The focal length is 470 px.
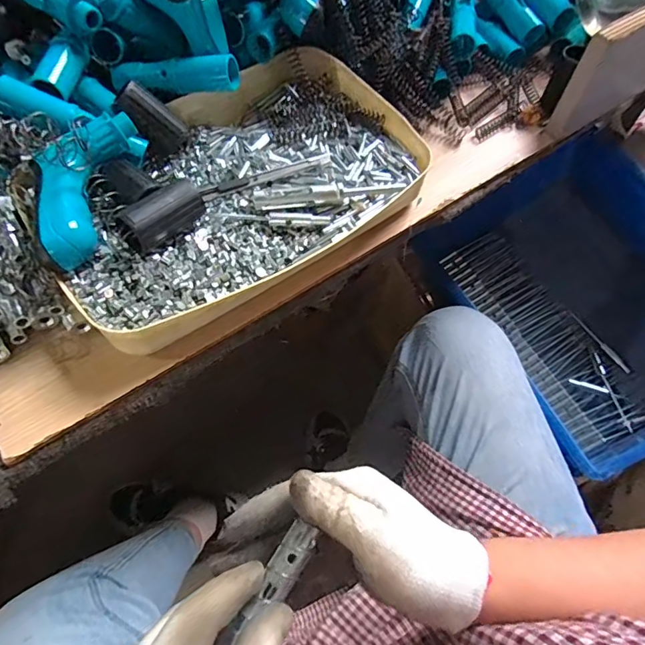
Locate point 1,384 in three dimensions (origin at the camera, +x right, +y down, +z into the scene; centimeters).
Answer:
(-24.8, 4.8, 36.2)

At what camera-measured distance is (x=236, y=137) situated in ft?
1.584

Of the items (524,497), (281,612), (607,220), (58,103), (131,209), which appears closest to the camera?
(281,612)

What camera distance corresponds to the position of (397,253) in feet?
2.698

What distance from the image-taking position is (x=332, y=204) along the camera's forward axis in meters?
0.402

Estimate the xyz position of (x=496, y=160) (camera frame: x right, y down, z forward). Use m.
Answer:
(0.181, -0.169, 0.489)

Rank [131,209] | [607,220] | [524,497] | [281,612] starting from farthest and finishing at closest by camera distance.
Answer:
1. [607,220]
2. [524,497]
3. [131,209]
4. [281,612]

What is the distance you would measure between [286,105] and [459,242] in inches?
14.94

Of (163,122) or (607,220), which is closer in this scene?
(163,122)

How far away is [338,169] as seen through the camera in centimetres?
43.3

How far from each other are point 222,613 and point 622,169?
0.704 metres

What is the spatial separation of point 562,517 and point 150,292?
16.79 inches

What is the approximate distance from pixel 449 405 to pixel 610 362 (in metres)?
0.324

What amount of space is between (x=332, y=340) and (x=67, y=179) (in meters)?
0.659

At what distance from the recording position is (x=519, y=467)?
1.538ft

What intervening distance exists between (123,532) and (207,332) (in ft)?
2.074

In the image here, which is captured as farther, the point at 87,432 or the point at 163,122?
the point at 163,122

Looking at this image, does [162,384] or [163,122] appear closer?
[162,384]

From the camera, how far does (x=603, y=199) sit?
0.687 m

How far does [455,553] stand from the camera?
262 mm

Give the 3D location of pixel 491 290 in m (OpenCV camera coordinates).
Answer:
(0.267, -0.051, 0.744)

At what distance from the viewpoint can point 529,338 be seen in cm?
71.6

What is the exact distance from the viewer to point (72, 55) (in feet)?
1.383
